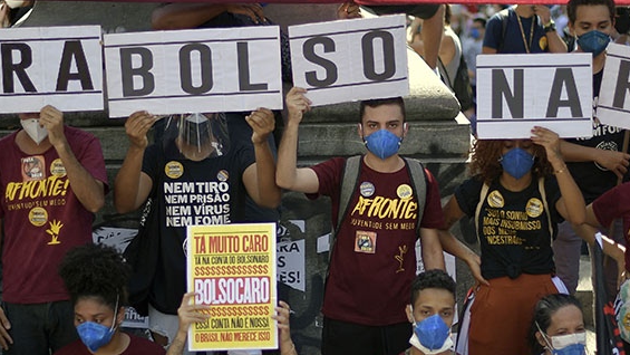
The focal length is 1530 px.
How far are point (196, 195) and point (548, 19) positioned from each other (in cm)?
376

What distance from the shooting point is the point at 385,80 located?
23.0ft

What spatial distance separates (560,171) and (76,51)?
7.52 feet

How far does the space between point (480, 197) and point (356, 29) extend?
3.25 feet

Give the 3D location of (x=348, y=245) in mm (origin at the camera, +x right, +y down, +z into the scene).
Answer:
(155, 312, 7058)

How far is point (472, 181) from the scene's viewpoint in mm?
7307

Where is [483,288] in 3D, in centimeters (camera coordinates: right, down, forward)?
(80, 53, 726)

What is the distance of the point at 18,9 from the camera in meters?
10.8

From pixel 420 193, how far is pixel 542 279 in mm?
710

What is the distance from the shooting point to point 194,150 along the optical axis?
24.1 ft

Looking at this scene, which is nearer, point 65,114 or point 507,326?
point 507,326

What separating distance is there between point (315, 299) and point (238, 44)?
1.95 m

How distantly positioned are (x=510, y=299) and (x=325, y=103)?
4.16ft

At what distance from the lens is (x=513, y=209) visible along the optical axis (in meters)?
7.15

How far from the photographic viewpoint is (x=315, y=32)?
703 cm

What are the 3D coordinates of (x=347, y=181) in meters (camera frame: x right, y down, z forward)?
(0.15, 0.02, 7.05)

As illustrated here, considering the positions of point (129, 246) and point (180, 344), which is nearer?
point (180, 344)

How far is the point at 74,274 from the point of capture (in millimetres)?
6540

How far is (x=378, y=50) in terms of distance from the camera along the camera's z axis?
7.05m

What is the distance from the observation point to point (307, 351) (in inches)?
333
